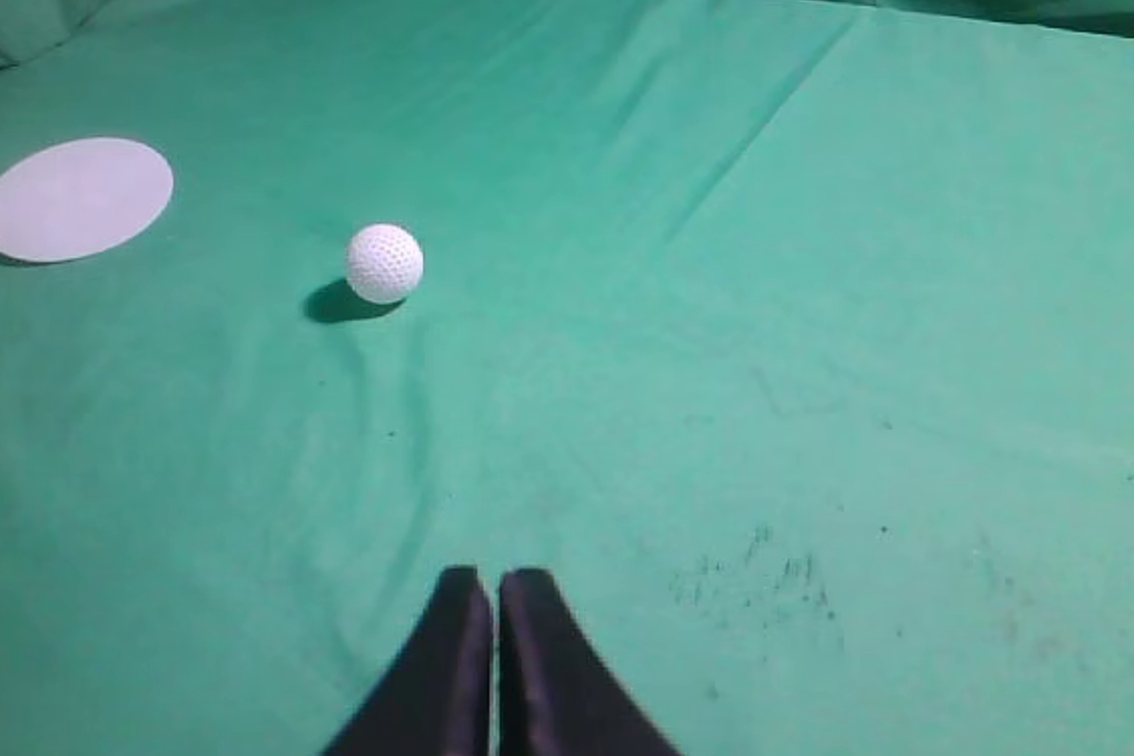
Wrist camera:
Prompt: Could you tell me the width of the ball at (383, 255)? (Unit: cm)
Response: 3.9 centimetres or so.

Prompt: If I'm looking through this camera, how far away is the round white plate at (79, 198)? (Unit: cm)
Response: Looks like 65.0 centimetres.

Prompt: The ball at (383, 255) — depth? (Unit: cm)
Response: The depth is 49.8 centimetres.

